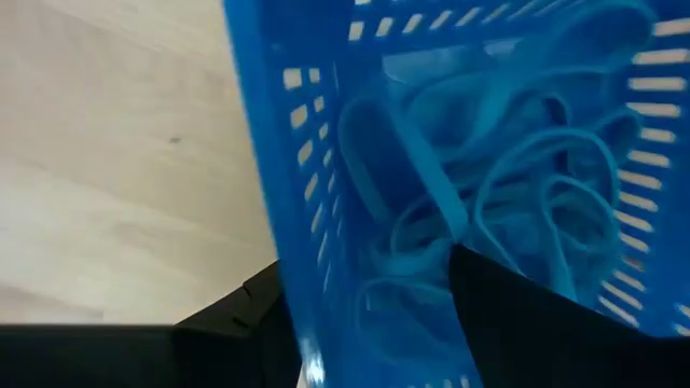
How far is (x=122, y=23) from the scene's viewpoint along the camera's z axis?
0.110 m

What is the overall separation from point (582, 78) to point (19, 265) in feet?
0.727

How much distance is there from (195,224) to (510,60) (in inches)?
5.06

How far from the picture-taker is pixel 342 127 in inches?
4.25

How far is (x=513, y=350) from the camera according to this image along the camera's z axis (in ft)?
0.233

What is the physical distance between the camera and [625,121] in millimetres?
109

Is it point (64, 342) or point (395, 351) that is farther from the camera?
point (395, 351)

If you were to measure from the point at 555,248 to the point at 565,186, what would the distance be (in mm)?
22

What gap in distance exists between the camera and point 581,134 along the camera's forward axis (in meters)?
0.112

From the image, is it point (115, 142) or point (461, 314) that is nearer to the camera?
point (461, 314)

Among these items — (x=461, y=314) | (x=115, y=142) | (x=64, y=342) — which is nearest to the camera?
(x=64, y=342)

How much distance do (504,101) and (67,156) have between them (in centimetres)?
15.3

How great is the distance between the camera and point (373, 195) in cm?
11.6

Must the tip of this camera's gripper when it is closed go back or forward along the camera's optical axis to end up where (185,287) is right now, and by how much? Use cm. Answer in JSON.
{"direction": "forward", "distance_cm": 4.5}

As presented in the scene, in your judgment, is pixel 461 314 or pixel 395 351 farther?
pixel 395 351

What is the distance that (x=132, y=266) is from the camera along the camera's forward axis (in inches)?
5.81

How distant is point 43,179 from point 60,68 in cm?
4.3

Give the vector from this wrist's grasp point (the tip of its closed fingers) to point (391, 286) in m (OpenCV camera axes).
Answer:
(0.006, 0.012, 0.015)

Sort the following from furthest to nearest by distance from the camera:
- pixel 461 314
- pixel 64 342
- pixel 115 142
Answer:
pixel 115 142
pixel 461 314
pixel 64 342

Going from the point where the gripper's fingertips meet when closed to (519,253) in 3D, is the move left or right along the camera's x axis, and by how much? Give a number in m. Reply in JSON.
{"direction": "right", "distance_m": 0.049}

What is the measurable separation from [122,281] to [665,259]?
202 mm

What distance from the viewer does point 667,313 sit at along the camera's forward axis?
0.109 metres

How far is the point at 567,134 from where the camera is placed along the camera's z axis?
0.113 meters

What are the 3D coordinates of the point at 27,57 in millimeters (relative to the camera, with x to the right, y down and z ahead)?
(-103, -45, 111)

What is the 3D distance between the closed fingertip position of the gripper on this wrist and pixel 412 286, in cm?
2.3

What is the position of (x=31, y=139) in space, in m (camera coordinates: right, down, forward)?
(-0.111, -0.021, 0.122)

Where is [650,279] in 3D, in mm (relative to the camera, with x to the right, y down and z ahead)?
(98, 26, 112)
